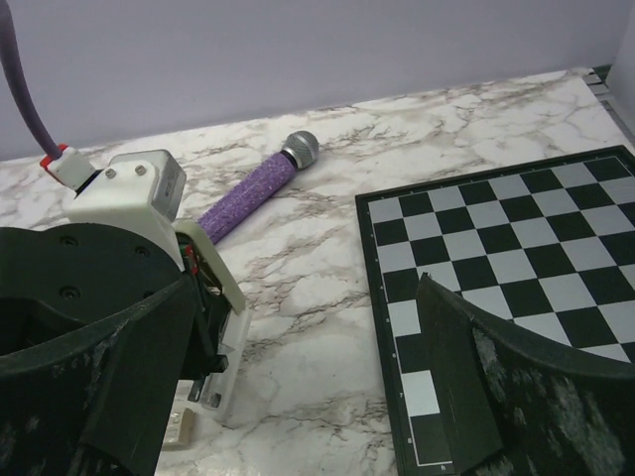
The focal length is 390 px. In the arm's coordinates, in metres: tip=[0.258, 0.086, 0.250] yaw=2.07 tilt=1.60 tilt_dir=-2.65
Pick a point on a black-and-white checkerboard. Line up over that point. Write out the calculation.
Black-and-white checkerboard: at (532, 240)
Going straight down, the gripper lands at: (379, 450)
Gap right in the image ≈ 0.178 m
Gap up in the image ≈ 0.178 m
Image right, in the arm's axes = (cos(yaw), sin(yaw)) = (cos(2.07), sin(2.07)) = (-0.479, 0.878)
Image up, in the arm's axes = (-sin(yaw), cos(yaw)) = (-0.878, -0.479)
Move = gap right * image right + gap up * image up = 0.178 * (-0.479, 0.878) + 0.178 * (-0.878, -0.479) = (-0.242, 0.071) m
New position = tip + move = (0.258, 0.086) + (-0.242, 0.071) = (0.016, 0.157) m
Distance to move = sqrt((-0.242)^2 + 0.071^2) = 0.252 m
Lined up already (within 0.02 m)? 0.252 >= 0.02, so no
